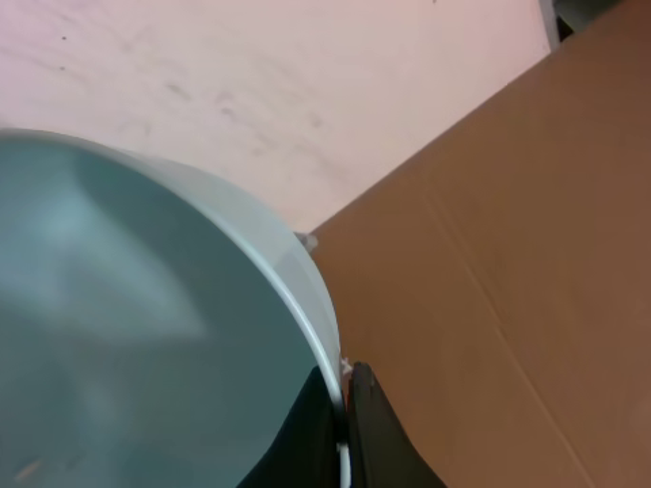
Is it the case that the light blue bowl at (80,312) is closer to the camera than the point at (597,359)? (Y/N) Y.
What distance separates the point at (255,424) from the camera? Approximately 13.7 centimetres.
What's the spatial distance between the point at (461,56) and the light blue bowl at (80,312)? Approximately 36.7 centimetres.
From the camera, how far is the point at (461,56)? Approximately 38.3 centimetres.
Which is the closer of the two, the point at (35,71) or the point at (624,415)? The point at (35,71).
The point at (174,269) and the point at (638,298): which one is nearer to the camera? The point at (174,269).
